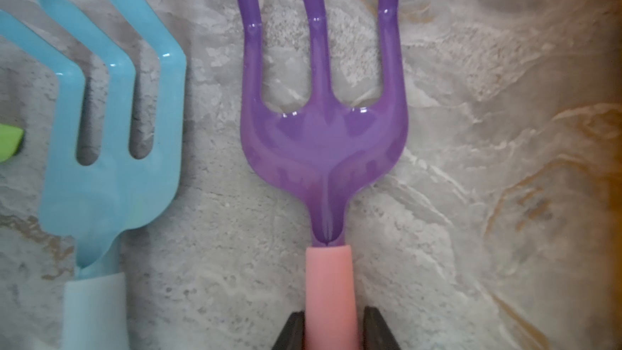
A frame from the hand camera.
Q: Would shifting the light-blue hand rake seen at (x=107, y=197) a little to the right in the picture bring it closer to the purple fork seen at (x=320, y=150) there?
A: yes
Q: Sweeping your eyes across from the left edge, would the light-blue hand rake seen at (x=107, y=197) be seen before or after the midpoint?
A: before
